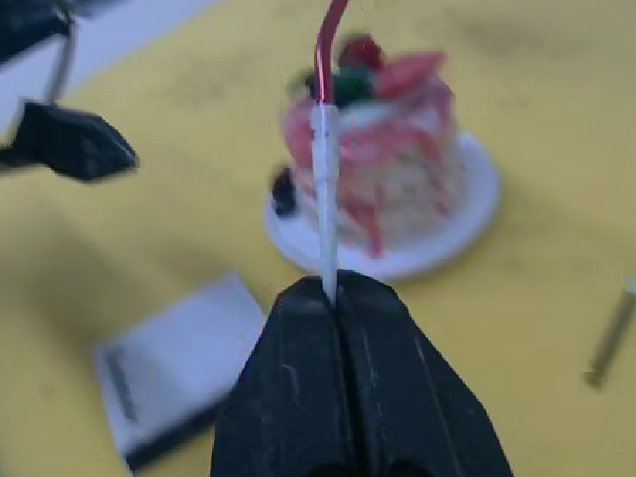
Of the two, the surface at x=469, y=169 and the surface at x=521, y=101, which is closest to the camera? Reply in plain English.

The surface at x=469, y=169 is closer.

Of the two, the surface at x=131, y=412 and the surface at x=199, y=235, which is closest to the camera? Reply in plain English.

The surface at x=131, y=412 is closer.

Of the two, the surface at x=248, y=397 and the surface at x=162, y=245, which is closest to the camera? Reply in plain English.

The surface at x=248, y=397 is closer.

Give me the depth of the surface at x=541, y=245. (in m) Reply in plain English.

0.262 m, roughly.

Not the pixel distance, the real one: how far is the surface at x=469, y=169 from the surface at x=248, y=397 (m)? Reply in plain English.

Around 0.240 m, point to point.

